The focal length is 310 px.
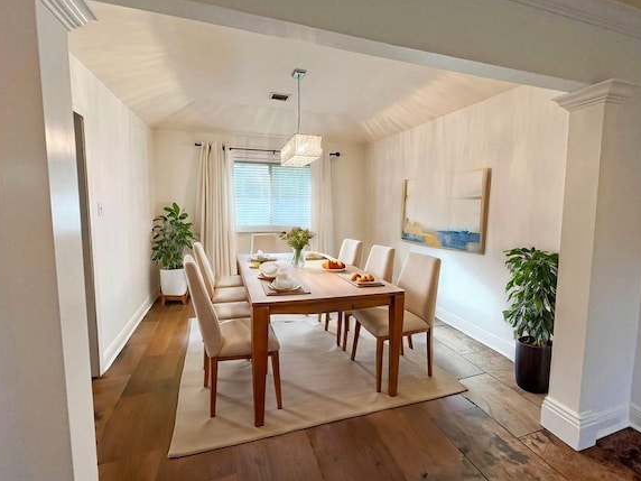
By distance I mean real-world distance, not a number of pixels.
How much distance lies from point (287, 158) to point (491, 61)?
2.26m

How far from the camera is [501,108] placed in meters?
2.77

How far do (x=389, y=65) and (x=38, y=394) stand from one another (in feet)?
10.00

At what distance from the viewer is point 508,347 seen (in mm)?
2763

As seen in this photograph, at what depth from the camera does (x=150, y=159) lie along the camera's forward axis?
4.19 m

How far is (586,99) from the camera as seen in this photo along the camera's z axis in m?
1.58

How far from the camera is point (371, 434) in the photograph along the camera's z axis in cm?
185

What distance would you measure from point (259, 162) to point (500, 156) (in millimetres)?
3239

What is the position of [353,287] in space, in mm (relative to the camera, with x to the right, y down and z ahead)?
(241, 333, 2246)

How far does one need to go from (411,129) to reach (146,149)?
3.41 metres

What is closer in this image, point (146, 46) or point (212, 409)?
point (212, 409)

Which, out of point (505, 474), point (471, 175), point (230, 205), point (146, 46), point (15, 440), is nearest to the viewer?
point (15, 440)

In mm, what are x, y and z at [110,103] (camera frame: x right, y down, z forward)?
(-1886, -1236, 2831)

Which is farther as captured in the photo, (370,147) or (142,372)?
(370,147)

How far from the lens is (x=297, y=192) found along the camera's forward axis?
4.99m

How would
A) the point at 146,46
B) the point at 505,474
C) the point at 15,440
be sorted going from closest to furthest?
the point at 15,440
the point at 505,474
the point at 146,46

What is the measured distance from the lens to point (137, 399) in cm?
217

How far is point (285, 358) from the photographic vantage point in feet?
8.84

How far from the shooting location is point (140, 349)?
2884 millimetres

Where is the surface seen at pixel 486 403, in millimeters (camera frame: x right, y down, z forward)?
(1138, 1104, 2132)

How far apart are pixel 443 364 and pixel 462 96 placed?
2.53 meters

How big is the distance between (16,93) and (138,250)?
308cm
